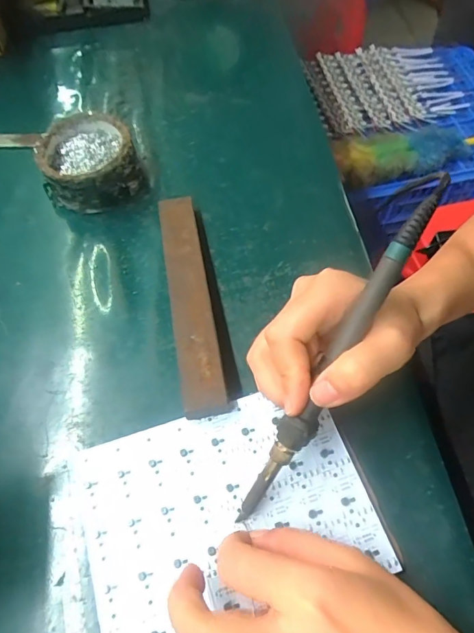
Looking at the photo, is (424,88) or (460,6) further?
(460,6)

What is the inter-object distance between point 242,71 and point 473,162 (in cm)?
60.2

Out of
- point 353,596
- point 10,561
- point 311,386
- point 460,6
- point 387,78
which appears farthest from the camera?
point 460,6

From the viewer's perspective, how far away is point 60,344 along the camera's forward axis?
338 millimetres

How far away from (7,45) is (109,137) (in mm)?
240

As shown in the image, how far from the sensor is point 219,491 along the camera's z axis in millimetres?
270

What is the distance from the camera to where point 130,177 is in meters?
0.399

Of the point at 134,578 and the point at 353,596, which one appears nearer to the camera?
the point at 353,596

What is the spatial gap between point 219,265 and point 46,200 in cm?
18.0

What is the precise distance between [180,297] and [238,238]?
3.41 inches

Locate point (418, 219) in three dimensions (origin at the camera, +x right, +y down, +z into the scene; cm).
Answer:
(9.0, -4.8, 22.5)

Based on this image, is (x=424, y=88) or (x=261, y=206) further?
(x=424, y=88)

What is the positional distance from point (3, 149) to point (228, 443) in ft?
1.230

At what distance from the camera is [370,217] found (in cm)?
93.1

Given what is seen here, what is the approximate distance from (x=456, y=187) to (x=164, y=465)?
856 mm

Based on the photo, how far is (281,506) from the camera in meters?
0.265

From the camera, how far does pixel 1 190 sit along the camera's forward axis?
0.420 metres

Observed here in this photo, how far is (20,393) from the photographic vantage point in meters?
0.318

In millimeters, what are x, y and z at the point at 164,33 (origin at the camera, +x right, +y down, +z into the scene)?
(-87, -334, 544)

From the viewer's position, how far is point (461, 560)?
256 mm

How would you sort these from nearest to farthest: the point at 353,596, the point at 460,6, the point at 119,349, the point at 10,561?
1. the point at 353,596
2. the point at 10,561
3. the point at 119,349
4. the point at 460,6

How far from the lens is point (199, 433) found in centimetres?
28.9

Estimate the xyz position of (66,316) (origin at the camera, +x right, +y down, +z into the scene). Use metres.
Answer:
(-0.136, 0.001, 0.350)
